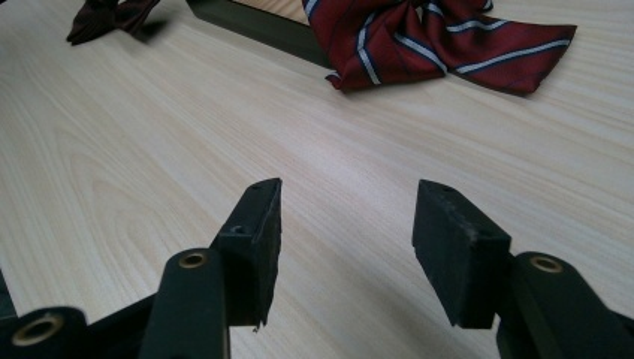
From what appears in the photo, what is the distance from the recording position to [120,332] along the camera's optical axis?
62mm

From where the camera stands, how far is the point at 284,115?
0.688 feet

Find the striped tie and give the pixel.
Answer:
[440,41]

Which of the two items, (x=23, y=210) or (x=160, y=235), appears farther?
(x=23, y=210)

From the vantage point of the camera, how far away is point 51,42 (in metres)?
0.35

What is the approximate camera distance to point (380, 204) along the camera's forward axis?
0.16 metres

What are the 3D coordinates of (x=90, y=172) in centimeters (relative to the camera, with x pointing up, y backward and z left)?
(0.5, -22.2, 15.6)

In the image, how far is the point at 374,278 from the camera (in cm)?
14.4

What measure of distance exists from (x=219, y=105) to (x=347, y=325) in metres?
0.17

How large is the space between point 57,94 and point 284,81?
21.7cm

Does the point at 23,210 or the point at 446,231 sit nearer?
the point at 446,231

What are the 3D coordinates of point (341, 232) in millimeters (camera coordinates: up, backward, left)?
(-26, -159, -12)

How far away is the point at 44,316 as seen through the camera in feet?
0.18

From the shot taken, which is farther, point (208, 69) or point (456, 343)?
point (208, 69)

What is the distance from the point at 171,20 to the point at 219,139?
18.1 centimetres

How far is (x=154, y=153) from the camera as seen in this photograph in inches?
8.58

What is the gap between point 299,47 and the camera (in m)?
0.23

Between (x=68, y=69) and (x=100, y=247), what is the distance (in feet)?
0.72
